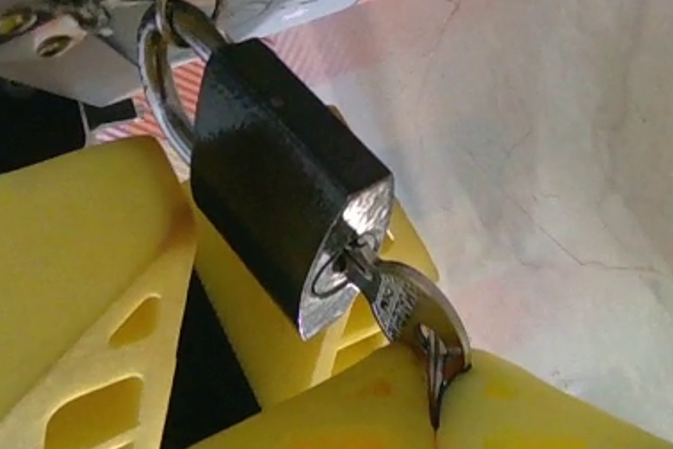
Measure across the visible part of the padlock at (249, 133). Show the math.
True span ≈ 4.2 cm
Endpoints: (151, 11), (345, 252)
Span in pixels = √((345 − 151)² + (252 − 11)²) = 309 px
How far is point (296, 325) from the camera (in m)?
0.09
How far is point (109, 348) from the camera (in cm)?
7.7
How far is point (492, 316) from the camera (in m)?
0.20
